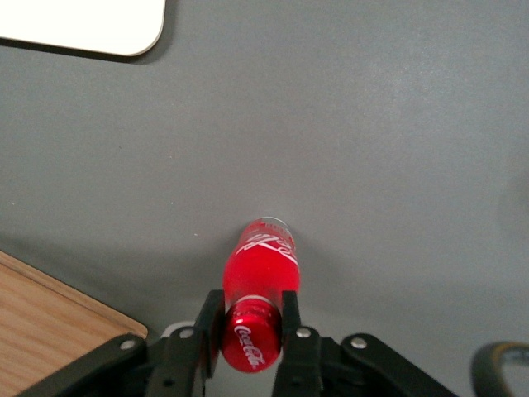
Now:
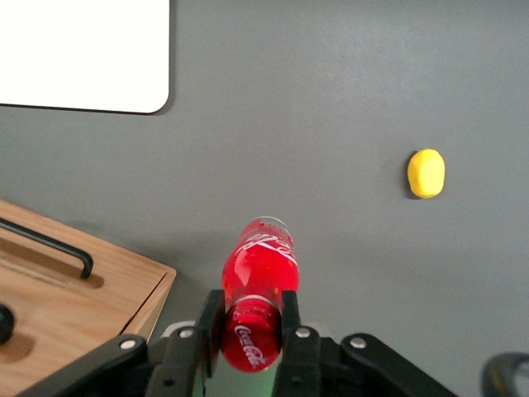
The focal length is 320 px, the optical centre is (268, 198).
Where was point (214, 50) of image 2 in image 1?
out of view
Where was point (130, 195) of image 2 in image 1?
[82, 195]
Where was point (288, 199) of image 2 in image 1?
[348, 224]
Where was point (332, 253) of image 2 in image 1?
[413, 321]
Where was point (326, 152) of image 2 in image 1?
[418, 148]
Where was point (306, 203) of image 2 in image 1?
[377, 232]
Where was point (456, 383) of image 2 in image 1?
out of view
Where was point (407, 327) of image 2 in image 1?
out of view
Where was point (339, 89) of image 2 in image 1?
[450, 43]
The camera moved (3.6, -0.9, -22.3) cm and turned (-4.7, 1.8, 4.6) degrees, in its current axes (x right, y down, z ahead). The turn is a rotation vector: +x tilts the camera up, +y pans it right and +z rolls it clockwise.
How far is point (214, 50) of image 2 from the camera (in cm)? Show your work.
Match in image 1: out of view, so can't triangulate
Depth ≈ 49.4 cm
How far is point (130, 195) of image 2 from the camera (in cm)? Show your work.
Match in image 1: (82, 195)
Lens distortion: small
Corrected for the turn = (82, 195) rotated by (4.7, -1.8, -4.6) degrees = (67, 184)
Parallax in x = 67 - 130 = -63 px
Pixels from centre = 67 - 268 = -201 px
Depth = (focal length * move right - pixels from centre * move ahead) / parallax = (320 * 3.6 - (-201) * (-22.3)) / (-63) = (1152 - 4482.3) / (-63) = -3330.3 / (-63) = 52.9 cm
